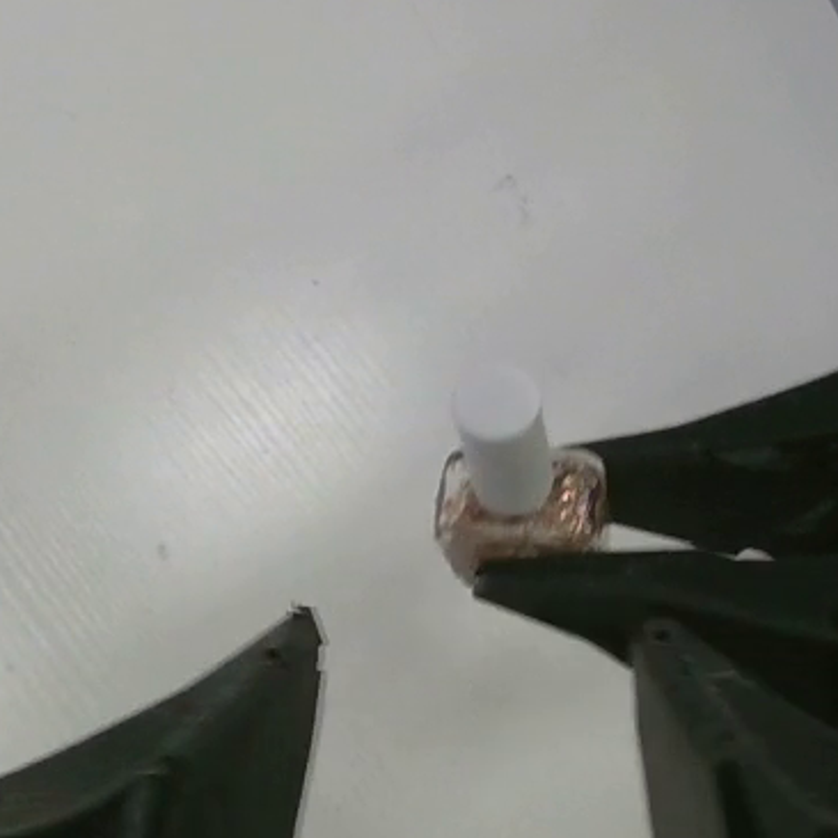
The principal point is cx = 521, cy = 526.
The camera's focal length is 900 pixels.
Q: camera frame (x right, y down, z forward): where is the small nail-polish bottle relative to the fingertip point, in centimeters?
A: 0.6, -2.4, 1.9
